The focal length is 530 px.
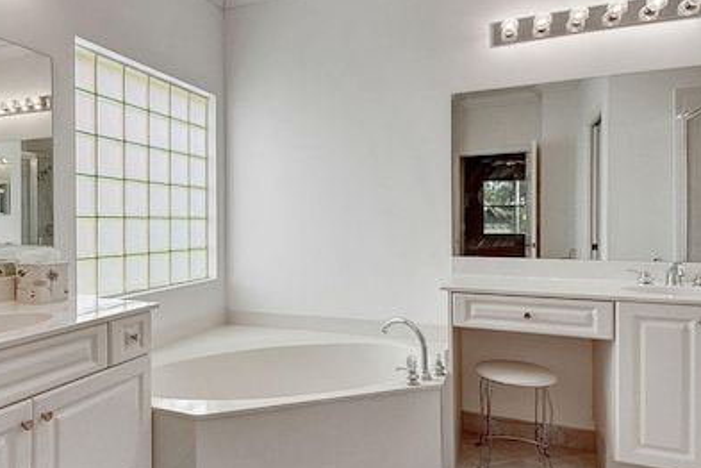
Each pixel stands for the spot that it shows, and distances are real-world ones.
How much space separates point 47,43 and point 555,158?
99.5 inches

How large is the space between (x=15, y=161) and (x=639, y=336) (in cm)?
259

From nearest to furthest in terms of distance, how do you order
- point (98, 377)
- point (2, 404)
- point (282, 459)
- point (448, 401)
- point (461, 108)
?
point (2, 404), point (98, 377), point (282, 459), point (448, 401), point (461, 108)

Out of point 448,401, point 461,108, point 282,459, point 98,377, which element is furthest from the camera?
point 461,108

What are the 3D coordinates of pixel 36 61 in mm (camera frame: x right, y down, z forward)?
(-1272, -698, 1946)

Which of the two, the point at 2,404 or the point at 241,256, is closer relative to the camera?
the point at 2,404

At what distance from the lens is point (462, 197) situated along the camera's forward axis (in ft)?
10.1

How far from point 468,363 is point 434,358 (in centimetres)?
43

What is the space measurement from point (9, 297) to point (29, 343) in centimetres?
63

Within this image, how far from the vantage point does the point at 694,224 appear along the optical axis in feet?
9.20

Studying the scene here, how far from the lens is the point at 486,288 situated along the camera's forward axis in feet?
8.60

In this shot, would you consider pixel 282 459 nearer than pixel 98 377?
No

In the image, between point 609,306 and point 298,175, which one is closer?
point 609,306

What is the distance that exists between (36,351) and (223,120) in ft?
7.58

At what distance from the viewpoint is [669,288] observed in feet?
8.83

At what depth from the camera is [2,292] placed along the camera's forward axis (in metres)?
1.86

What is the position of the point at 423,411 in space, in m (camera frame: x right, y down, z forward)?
(0.30, 0.76, 2.44)

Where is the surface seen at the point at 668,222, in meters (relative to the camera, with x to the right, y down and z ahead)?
(1.49, -0.07, 2.84)

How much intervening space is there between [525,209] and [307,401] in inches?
62.6

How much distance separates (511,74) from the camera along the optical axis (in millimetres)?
3008

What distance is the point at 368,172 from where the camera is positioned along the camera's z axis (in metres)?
3.22

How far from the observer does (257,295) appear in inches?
138

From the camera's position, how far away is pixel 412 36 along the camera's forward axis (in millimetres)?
3115
